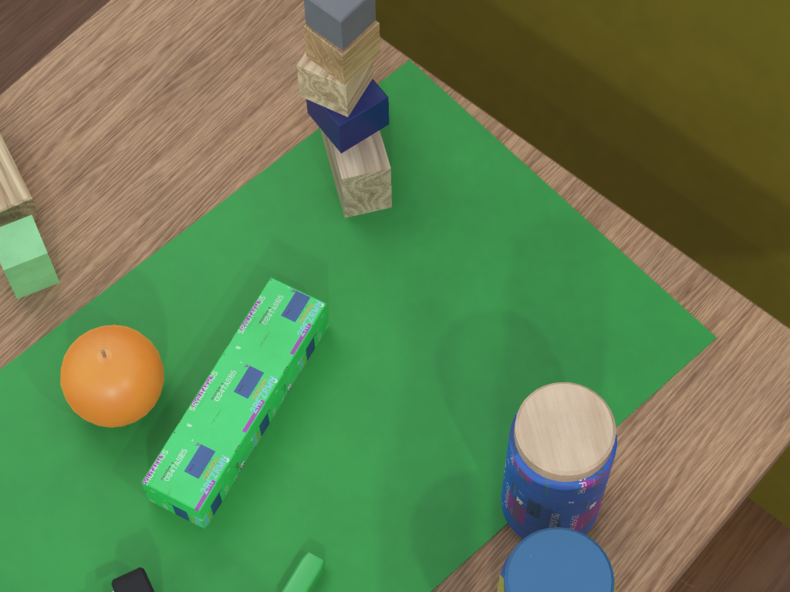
[INFO] the box located at [236, 403] depth value: 1.148 m
[INFO] camera distance the point at [423, 61] minus the point at [63, 232]: 0.449 m
[INFO] camera-to-jar located at [558, 459] distance: 1.017 m
[INFO] the block located at [25, 257] observed depth: 1.193 m
[INFO] distance camera to the point at [524, 390]: 1.190 m
[INFO] true distance the block located at [25, 257] to the box located at [236, 403]: 0.192 m
